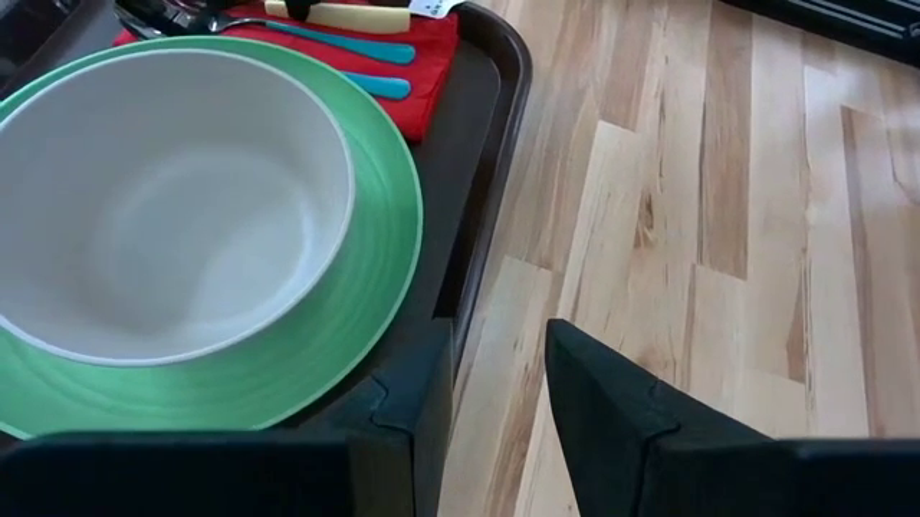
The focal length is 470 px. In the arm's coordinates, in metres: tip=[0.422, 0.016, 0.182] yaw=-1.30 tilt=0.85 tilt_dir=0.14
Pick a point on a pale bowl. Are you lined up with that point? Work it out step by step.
Pale bowl: pixel (158, 216)
Where the gripper would land if lowered vertically: (436, 443)
Offset right in the image ~ -0.170 m
Offset up in the image ~ 0.118 m
Image right, in the arm's axes = (cos(yaw), sin(yaw)) = (cos(-1.30), sin(-1.30)) = (0.267, -0.964)
Image up, in the arm's axes = (-sin(yaw), cos(yaw)) = (0.964, 0.267)
Move = offset right * image right + offset up * image up = -0.170 * (0.267, -0.964) + 0.118 * (0.964, 0.267) = (0.068, 0.195) m
New position = tip + move = (0.422, 0.016) + (0.068, 0.195) = (0.490, 0.211) m
Distance to move = sqrt(0.068**2 + 0.195**2) = 0.207 m
Lined up (within 0.02 m)? 0.207 >= 0.02, so no
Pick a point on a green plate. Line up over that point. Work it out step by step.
Green plate: pixel (377, 273)
Where the gripper would land if lowered vertically: (436, 443)
Offset right in the image ~ -0.040 m
Offset up in the image ~ 0.085 m
Image right, in the arm's axes = (cos(yaw), sin(yaw)) = (cos(-1.30), sin(-1.30)) = (0.267, -0.964)
Image up, in the arm's axes = (-sin(yaw), cos(yaw)) = (0.964, 0.267)
Move = offset right * image right + offset up * image up = -0.040 * (0.267, -0.964) + 0.085 * (0.964, 0.267) = (0.071, 0.061) m
New position = tip + move = (0.422, 0.016) + (0.071, 0.061) = (0.493, 0.077) m
Distance to move = sqrt(0.071**2 + 0.061**2) = 0.094 m
Lined up before moving (within 0.02 m)? 0.094 >= 0.02, so no
